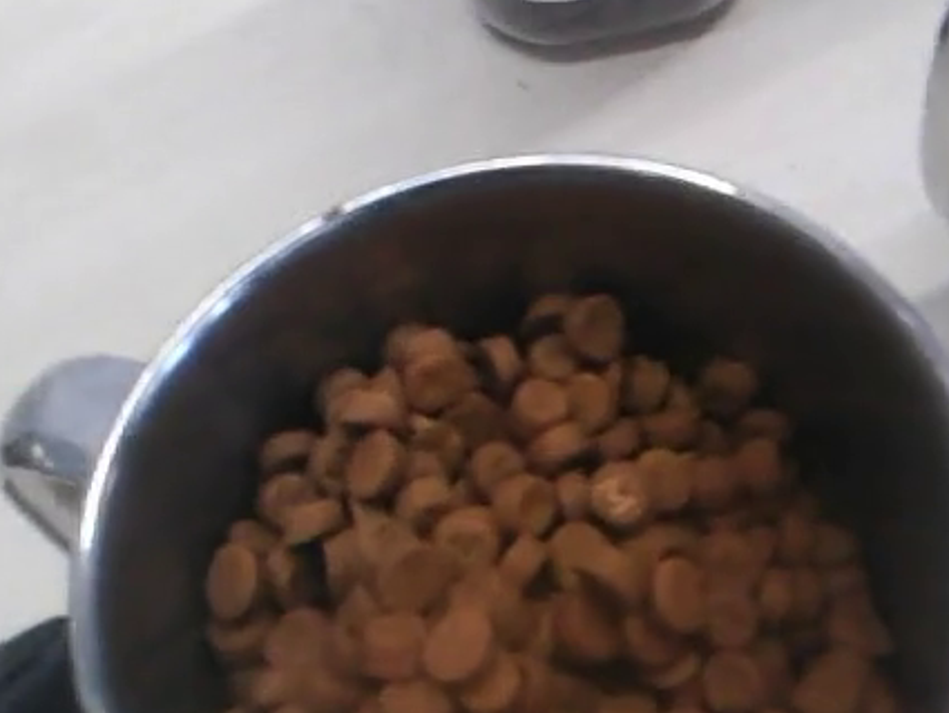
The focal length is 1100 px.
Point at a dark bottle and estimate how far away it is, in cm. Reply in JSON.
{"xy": [532, 5], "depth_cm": 22.2}
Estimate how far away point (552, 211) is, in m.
0.109
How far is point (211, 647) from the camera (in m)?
0.110
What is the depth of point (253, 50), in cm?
24.7
